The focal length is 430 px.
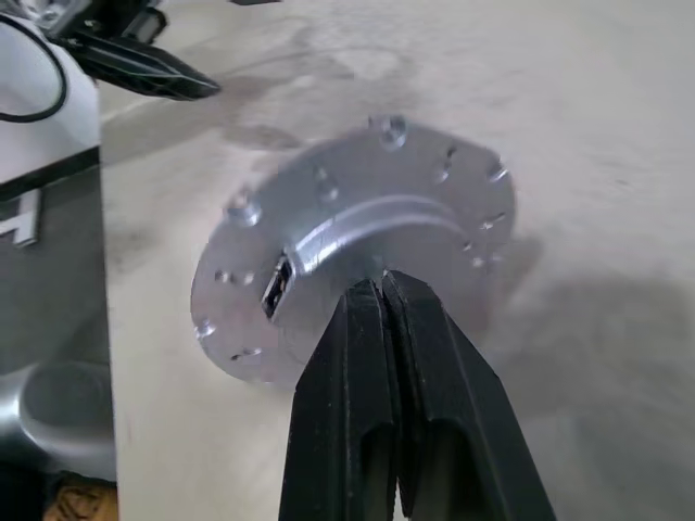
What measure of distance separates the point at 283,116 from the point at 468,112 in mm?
135

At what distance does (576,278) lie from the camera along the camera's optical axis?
0.649 feet

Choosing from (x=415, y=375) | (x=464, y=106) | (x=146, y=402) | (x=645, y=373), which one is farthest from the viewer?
(x=464, y=106)

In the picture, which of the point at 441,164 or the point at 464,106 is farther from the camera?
the point at 464,106

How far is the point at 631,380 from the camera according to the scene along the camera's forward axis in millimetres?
166

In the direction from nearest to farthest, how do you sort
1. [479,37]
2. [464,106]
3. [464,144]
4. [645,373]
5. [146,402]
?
1. [464,144]
2. [645,373]
3. [146,402]
4. [464,106]
5. [479,37]

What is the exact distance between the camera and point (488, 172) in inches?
4.47

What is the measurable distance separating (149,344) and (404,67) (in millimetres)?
272

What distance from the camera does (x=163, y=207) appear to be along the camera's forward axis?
287mm

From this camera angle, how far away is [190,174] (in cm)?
30.3

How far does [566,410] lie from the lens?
0.539 feet

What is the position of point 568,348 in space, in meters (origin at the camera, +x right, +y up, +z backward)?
(0.095, -0.038, -0.179)

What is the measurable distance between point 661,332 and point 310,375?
0.176m

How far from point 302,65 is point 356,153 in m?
0.305

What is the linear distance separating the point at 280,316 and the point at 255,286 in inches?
0.41

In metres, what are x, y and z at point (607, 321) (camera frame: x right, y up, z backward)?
(0.114, -0.027, -0.182)

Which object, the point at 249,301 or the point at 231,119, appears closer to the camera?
the point at 249,301

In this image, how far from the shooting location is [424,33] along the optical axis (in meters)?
0.365

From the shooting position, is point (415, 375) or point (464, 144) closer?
point (415, 375)

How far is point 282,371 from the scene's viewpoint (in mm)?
141

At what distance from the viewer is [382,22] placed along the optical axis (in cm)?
39.1

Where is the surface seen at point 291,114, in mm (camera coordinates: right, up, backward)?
(-39, 111, -325)

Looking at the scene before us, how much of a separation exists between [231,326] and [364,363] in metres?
0.066
